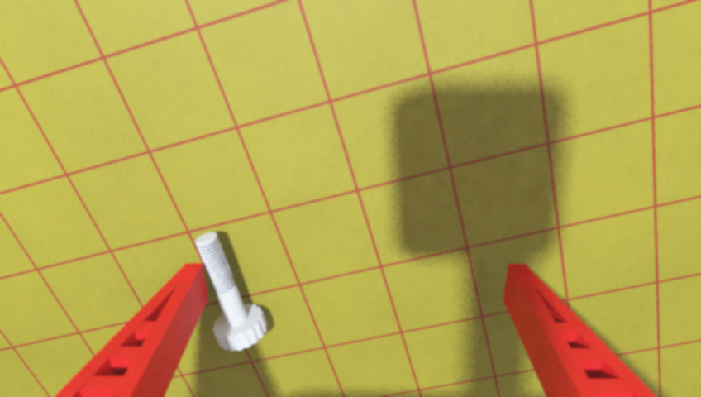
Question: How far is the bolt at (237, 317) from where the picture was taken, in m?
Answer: 0.134 m

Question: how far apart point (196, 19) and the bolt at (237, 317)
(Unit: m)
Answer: 0.078 m

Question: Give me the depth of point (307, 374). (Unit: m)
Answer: 0.155 m

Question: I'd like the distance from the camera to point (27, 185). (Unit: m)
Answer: 0.130 m

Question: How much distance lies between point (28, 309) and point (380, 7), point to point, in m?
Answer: 0.138 m

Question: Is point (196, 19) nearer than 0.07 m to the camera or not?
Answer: no

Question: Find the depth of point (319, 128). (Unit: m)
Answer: 0.120 m

